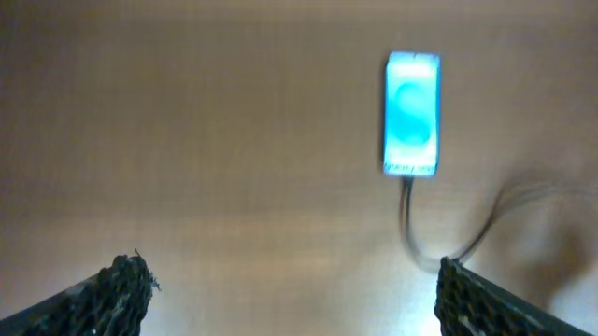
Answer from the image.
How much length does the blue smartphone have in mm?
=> Around 175 millimetres long.
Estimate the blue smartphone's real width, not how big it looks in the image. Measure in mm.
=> 76 millimetres or so.
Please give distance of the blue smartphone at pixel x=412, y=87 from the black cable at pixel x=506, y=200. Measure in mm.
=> Best guess: 209 millimetres.
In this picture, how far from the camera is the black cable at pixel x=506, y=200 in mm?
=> 426 millimetres.
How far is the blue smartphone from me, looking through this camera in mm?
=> Roughly 416 millimetres from the viewpoint.
